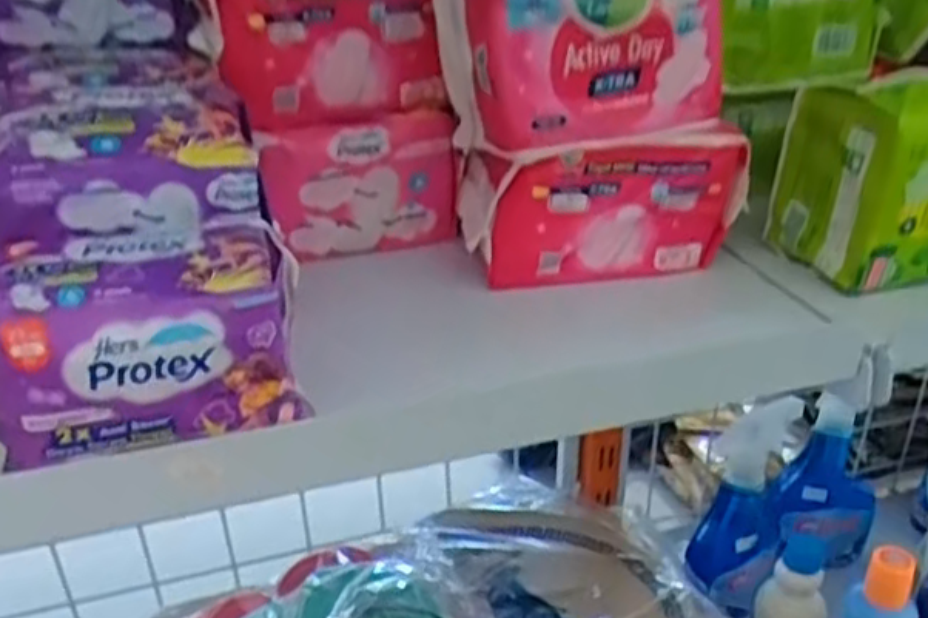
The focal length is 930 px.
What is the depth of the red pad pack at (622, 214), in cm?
53.2
